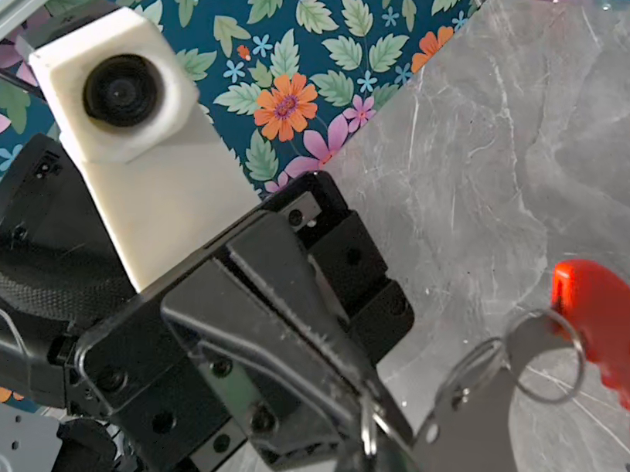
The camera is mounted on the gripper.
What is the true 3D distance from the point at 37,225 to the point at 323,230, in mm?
126 mm
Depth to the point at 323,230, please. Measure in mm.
201 mm
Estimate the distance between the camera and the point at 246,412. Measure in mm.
152 mm
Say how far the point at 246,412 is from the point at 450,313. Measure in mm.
369 mm
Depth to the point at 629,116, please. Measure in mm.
483 mm
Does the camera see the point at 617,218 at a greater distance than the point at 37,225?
yes
